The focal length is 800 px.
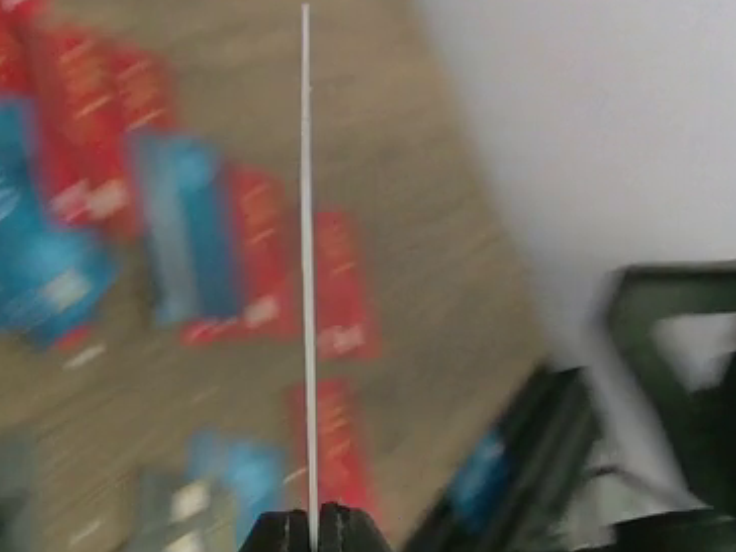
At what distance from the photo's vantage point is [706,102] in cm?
65.8

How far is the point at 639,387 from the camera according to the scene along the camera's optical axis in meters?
0.162

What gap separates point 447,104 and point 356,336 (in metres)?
0.299

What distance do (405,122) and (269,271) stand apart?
237 millimetres

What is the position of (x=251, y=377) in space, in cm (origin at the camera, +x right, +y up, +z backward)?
(-5.2, -4.5, -35.0)

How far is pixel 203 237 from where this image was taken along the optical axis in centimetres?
34.7

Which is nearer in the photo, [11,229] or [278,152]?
[11,229]

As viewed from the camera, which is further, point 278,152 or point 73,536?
point 278,152

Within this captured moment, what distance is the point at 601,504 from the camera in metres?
0.676

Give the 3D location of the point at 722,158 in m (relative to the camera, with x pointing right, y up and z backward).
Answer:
(0.288, 0.096, -0.663)

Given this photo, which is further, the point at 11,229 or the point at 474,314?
the point at 474,314

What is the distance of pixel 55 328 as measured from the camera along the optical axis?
0.267 m

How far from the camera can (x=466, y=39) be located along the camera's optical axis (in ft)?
2.371

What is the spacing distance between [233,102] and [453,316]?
8.93 inches

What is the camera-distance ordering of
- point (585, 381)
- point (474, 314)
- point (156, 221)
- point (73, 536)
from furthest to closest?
point (585, 381), point (474, 314), point (156, 221), point (73, 536)

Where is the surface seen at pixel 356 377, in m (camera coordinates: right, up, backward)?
(-0.007, -0.053, -0.422)

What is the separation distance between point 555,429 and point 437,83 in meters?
0.296

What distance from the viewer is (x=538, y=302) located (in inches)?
27.83

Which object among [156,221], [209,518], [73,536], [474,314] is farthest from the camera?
[474,314]

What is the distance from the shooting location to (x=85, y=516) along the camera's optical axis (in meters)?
0.258

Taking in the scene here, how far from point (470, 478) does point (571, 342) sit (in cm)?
28.9

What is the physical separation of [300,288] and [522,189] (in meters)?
0.384

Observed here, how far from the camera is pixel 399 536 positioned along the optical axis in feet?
1.351
